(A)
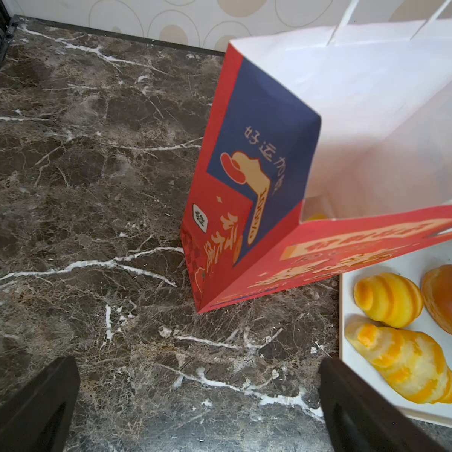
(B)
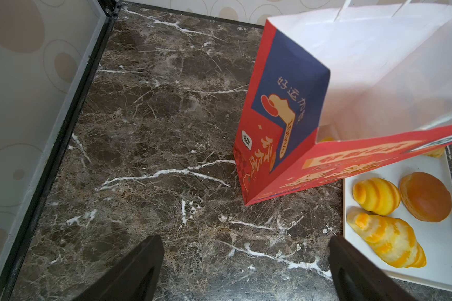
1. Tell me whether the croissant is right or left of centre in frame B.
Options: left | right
right
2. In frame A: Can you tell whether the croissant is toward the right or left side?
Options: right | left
right
